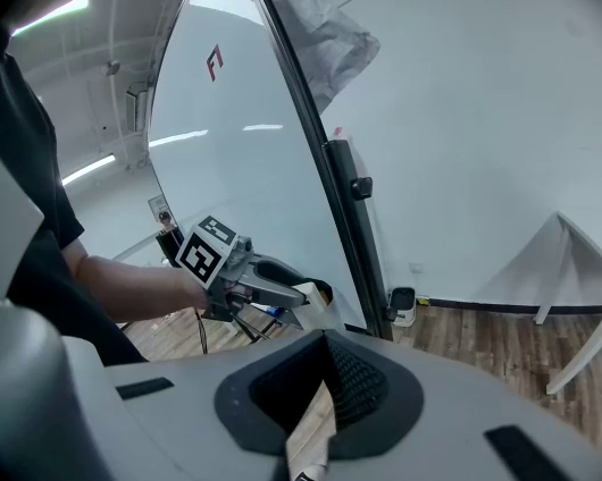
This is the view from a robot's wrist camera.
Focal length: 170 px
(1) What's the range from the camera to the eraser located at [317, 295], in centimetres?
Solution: 25.8 centimetres
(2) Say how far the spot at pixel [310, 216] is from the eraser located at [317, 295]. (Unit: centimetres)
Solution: 12.3 centimetres
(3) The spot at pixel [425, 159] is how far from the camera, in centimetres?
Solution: 71.7 centimetres
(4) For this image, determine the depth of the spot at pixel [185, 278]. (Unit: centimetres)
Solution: 24.0 centimetres
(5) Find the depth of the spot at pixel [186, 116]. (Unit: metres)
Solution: 0.356 metres
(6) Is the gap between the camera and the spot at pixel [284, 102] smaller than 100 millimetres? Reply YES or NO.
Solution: NO
